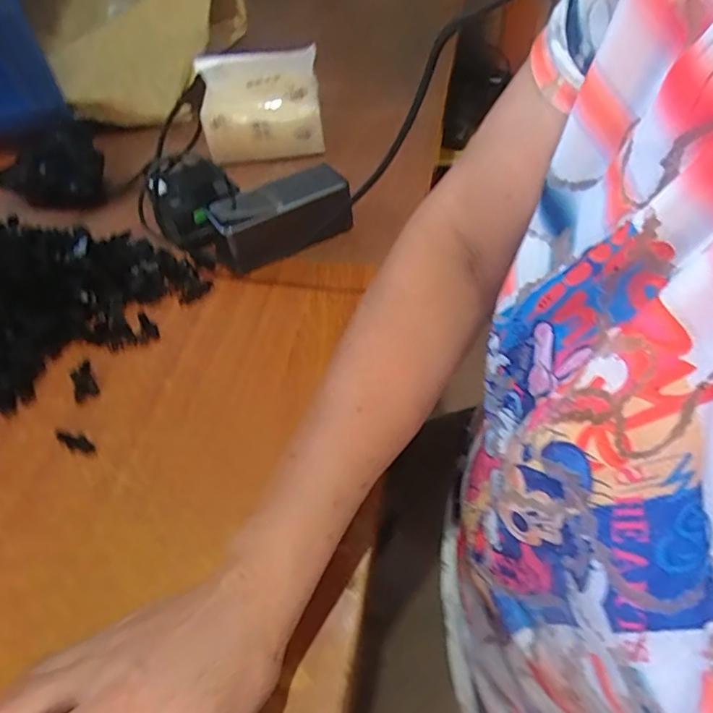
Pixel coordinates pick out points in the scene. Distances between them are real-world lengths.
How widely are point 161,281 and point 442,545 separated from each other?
34.0 centimetres

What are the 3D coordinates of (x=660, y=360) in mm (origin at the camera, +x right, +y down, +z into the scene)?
(110, 1, 201)

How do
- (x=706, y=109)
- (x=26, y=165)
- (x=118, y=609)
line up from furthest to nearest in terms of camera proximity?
(x=26, y=165), (x=118, y=609), (x=706, y=109)

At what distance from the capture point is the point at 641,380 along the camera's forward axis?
0.675 feet

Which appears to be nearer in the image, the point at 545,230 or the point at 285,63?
the point at 545,230

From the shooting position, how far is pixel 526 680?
0.958ft

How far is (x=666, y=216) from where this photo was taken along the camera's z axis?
195mm

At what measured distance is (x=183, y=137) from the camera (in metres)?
0.72

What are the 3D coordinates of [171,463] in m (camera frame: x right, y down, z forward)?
(-0.131, 0.076, 0.392)

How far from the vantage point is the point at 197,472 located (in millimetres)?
389

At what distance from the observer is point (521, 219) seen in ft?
0.96

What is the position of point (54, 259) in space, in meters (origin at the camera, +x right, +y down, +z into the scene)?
(-0.269, -0.086, 0.493)

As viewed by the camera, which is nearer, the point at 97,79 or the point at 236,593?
the point at 236,593

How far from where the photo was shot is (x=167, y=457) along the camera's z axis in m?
0.40

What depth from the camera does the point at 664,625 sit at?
7.15 inches

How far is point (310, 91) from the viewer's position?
63.0 centimetres

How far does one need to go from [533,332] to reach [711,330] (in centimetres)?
8.2

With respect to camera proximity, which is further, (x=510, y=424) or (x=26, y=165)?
(x=26, y=165)

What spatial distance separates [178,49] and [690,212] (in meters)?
0.78

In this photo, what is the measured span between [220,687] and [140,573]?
0.397ft

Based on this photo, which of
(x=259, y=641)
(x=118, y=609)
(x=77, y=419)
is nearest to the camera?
(x=259, y=641)

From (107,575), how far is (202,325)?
214 millimetres

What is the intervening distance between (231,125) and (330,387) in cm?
43.2
